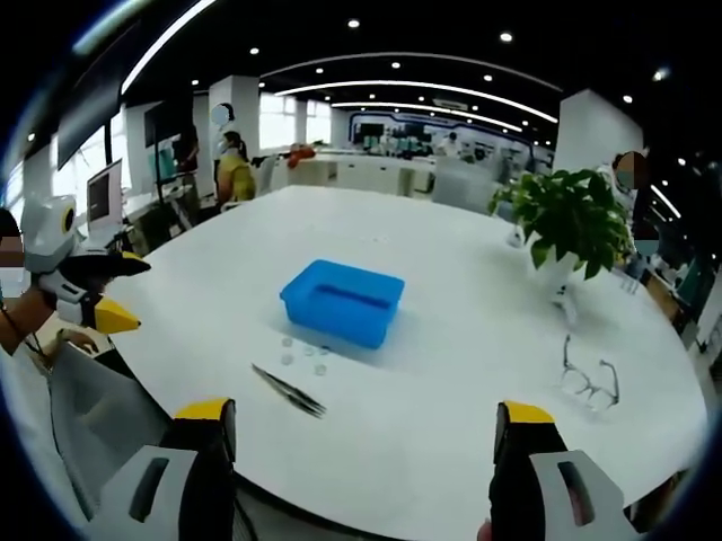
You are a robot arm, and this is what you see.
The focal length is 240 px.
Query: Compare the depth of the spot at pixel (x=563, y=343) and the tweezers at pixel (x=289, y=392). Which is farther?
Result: It's the spot at pixel (x=563, y=343).
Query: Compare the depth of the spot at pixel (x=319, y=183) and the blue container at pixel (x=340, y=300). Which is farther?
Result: It's the spot at pixel (x=319, y=183).
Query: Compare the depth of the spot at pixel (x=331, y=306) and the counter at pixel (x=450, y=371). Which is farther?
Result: It's the spot at pixel (x=331, y=306).
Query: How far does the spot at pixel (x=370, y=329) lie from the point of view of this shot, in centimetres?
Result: Looks like 31.4 centimetres.
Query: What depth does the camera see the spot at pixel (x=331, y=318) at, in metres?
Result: About 0.332 metres.
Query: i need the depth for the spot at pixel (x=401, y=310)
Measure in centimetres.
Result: 41.2 centimetres from the camera.
